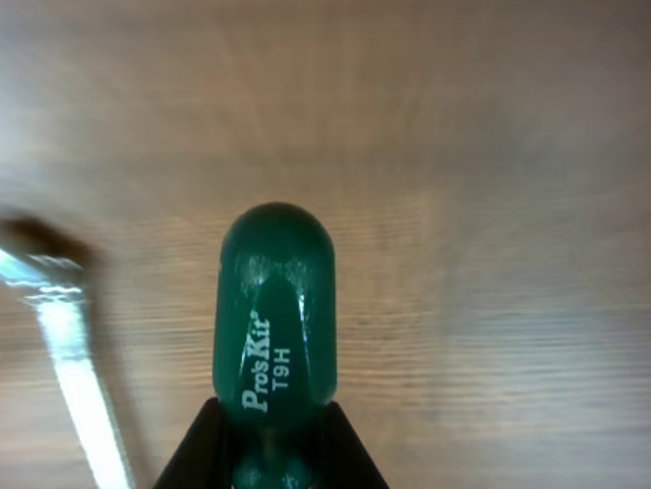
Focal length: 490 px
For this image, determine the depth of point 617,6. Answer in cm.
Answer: About 15.8cm
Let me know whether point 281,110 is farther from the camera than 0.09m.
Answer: Yes
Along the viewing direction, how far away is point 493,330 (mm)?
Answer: About 189mm
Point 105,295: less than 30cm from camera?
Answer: Yes
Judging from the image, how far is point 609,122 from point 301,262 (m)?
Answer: About 0.142m
